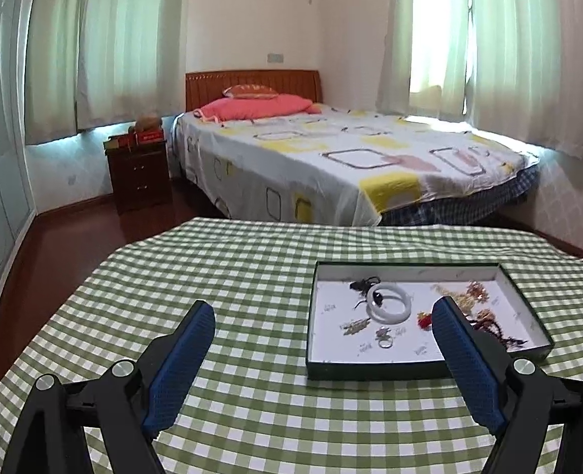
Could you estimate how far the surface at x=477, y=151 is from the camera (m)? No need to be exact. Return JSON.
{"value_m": 1.3}
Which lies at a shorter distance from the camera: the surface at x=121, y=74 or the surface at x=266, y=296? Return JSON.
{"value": "surface at x=266, y=296"}
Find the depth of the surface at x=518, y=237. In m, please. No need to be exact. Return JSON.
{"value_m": 0.6}
